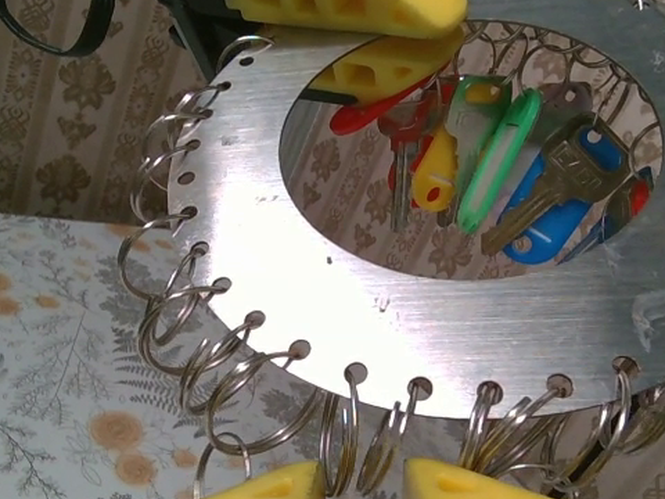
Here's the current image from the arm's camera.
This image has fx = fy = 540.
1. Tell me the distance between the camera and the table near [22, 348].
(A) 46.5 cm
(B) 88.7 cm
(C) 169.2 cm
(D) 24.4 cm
A
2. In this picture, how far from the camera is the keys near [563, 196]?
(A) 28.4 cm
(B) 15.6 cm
B
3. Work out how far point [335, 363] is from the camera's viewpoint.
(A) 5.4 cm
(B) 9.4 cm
B
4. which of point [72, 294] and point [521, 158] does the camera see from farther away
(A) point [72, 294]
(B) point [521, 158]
A
